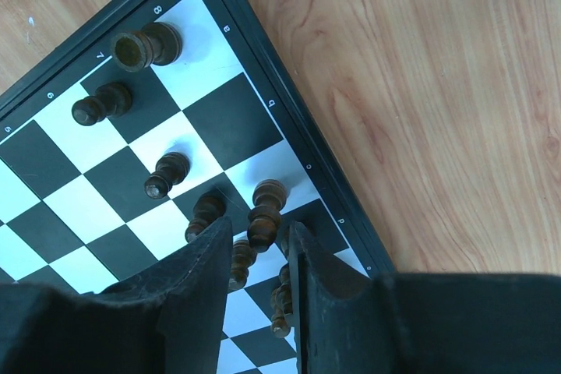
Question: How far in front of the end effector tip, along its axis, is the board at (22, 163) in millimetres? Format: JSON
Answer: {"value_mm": 43}

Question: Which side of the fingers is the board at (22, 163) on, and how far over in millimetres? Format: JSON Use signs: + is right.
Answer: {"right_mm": -131}

